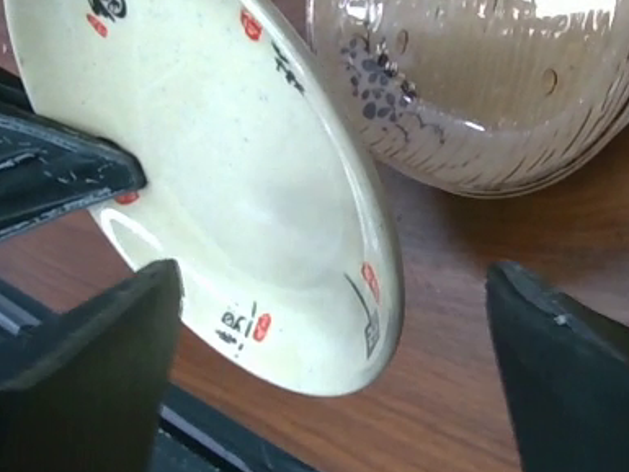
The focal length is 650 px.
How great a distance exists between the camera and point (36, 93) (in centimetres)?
21.1

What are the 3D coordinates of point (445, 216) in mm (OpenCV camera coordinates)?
(52, -8, 254)

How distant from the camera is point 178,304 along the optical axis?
0.149 m

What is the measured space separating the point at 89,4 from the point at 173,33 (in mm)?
27

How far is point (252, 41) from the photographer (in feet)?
0.492

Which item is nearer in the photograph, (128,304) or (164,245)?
(128,304)

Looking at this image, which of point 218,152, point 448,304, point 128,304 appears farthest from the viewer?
point 448,304

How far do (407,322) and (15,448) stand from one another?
21.6cm

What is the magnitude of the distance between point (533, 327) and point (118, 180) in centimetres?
15.7

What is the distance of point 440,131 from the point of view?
234mm

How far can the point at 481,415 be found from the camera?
0.259 metres

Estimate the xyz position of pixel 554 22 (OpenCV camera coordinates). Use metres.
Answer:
(0.075, -0.067, 0.194)

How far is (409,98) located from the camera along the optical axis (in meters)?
0.244

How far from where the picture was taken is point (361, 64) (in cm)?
25.5

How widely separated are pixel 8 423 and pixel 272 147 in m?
0.113

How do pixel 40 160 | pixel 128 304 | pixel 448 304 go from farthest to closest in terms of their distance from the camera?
pixel 448 304 > pixel 40 160 > pixel 128 304

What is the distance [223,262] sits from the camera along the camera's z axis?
22.4 centimetres

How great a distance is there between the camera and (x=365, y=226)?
131 mm

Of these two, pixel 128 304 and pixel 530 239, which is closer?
pixel 128 304

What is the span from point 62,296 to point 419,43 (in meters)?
0.400

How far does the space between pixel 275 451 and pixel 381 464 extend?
8.2cm

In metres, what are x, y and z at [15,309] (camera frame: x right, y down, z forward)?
(-0.279, 0.068, 0.613)

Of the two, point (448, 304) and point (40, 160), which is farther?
point (448, 304)
